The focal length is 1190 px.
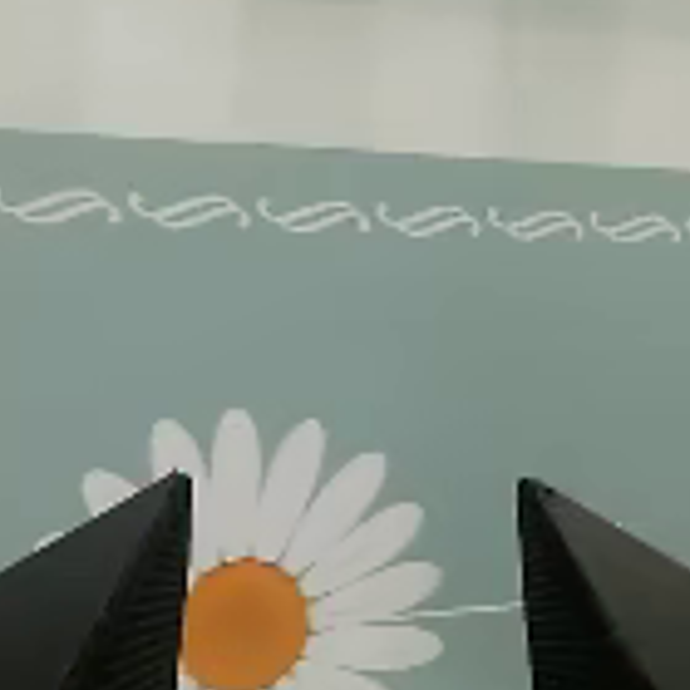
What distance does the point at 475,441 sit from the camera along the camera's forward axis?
1.139 ft

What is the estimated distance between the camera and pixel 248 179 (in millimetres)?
321

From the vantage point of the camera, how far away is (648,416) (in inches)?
14.47

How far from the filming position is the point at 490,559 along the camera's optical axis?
1.149 ft

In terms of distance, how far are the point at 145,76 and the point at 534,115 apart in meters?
0.115

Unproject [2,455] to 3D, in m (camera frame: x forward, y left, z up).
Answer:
(0.302, 0.087, -0.028)

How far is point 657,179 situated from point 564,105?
4.0 cm

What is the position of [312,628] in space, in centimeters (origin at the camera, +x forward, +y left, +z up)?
(33.2, 0.9, -7.9)

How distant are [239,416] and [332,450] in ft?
0.095

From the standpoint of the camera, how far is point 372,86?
33.1cm

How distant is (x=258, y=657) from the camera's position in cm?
32.7

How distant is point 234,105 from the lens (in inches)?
12.53

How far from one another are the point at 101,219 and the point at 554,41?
14.4cm

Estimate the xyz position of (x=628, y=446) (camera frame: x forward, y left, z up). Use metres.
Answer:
(0.366, -0.088, -0.031)

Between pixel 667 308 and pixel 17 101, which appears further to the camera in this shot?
pixel 667 308

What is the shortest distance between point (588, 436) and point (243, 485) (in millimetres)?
109

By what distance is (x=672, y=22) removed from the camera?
36.4 centimetres

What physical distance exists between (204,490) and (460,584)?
0.083 m

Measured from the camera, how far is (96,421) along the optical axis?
310 millimetres
